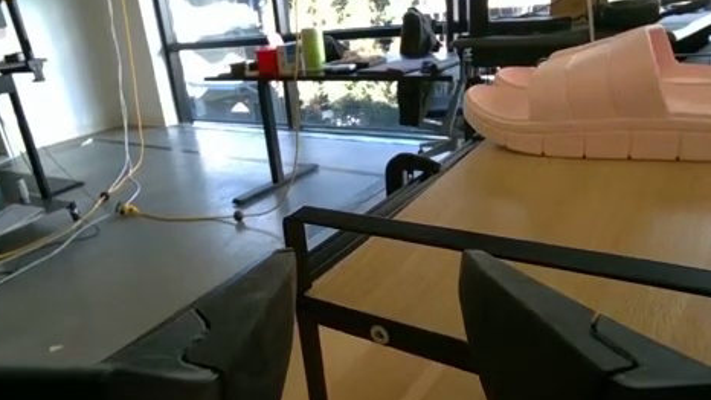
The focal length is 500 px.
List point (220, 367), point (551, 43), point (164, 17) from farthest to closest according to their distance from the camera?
point (164, 17) > point (551, 43) > point (220, 367)

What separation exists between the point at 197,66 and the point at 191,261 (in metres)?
2.622

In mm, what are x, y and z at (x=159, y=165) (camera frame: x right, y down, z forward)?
(-1380, -242, 3406)

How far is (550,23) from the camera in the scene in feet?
3.457

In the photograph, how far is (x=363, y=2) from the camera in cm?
335.7

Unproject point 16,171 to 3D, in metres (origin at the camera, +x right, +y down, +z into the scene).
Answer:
(-2.175, -0.180, 3.049)

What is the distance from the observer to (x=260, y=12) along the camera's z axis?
12.425 feet

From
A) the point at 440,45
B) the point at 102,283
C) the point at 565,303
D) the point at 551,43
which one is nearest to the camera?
the point at 565,303

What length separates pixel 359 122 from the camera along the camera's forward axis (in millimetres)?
3566

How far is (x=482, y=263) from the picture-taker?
97 mm

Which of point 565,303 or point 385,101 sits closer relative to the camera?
point 565,303

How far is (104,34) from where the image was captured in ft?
13.332

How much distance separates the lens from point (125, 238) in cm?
239.0

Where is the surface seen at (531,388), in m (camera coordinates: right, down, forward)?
(0.027, 0.029, 0.077)

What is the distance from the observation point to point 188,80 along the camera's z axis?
4307 mm

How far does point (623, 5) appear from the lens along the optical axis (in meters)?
0.970

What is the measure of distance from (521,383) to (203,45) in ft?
14.580

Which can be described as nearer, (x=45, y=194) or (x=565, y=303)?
(x=565, y=303)

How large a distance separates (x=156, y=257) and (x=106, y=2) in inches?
114.77

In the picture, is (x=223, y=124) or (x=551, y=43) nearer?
(x=551, y=43)

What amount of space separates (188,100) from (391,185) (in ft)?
13.256

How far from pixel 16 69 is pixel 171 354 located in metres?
2.927

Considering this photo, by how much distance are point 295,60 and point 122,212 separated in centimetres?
130.5
